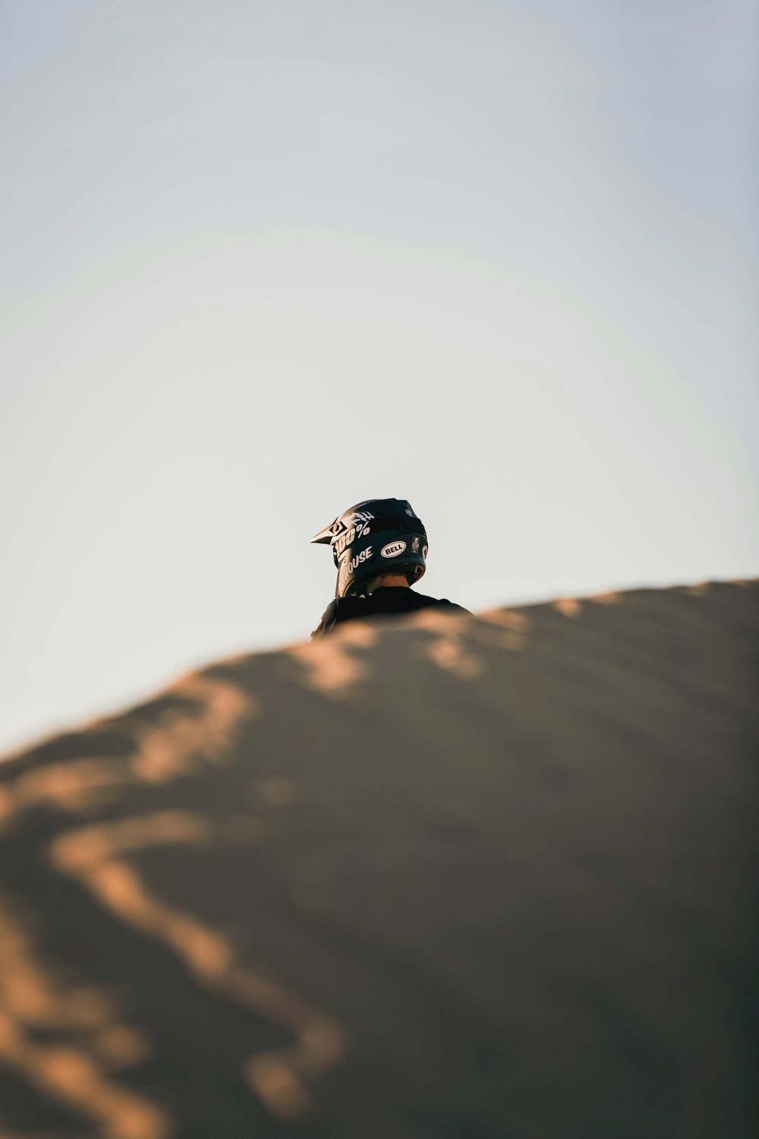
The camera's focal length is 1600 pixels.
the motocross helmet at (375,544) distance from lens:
15.6 feet
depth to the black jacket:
13.4 feet
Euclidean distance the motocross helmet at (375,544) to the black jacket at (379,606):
2.3 feet
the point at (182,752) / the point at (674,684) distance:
2.7 feet
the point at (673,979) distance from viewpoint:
7.5 feet
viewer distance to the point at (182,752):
8.2 feet
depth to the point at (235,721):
8.3 feet
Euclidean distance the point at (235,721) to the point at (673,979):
2.5 feet
